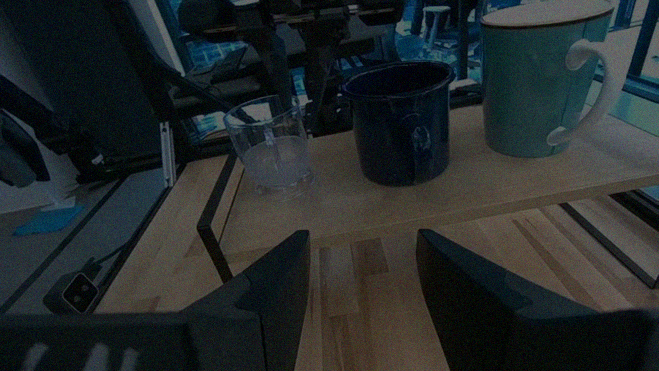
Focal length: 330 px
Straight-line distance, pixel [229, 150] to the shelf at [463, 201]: 65.6 cm.
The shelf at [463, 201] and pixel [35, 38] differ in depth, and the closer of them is the shelf at [463, 201].
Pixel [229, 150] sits 81.3 cm from the camera.
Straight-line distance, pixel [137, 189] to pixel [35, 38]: 250.0 cm.
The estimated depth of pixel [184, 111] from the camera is 104.0 cm.
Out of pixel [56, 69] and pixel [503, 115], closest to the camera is pixel [503, 115].
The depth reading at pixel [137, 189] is 79.6 cm.
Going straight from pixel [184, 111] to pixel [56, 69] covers 220.7 cm.
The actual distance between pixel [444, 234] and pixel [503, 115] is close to 20.3 cm.
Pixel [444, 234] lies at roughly 46.1 cm from the camera.
